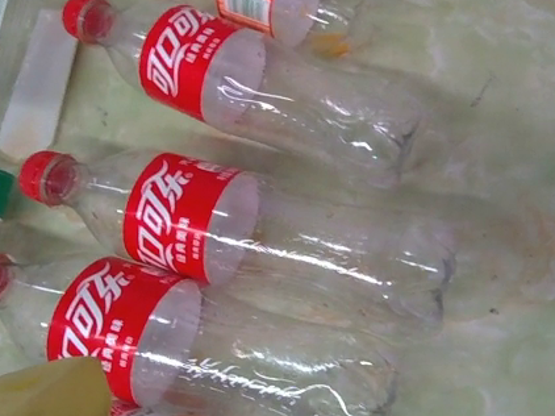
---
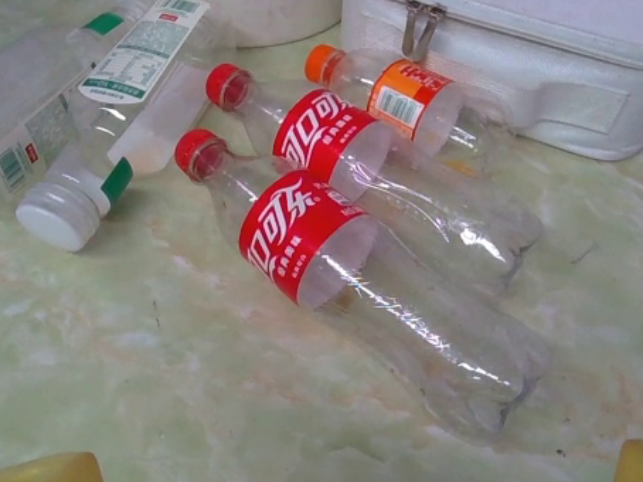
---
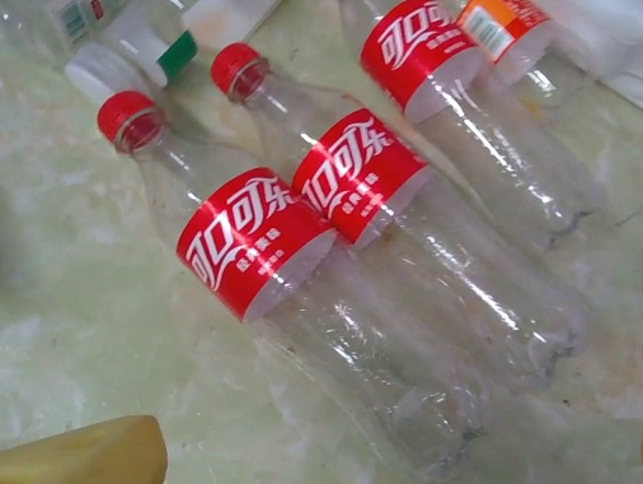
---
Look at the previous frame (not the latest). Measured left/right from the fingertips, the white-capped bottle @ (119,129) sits 5 in left.
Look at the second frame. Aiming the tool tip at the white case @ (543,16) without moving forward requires 5 in right and 3 in up.
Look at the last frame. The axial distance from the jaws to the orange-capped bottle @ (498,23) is 10 in.
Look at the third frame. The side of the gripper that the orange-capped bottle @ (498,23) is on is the right.
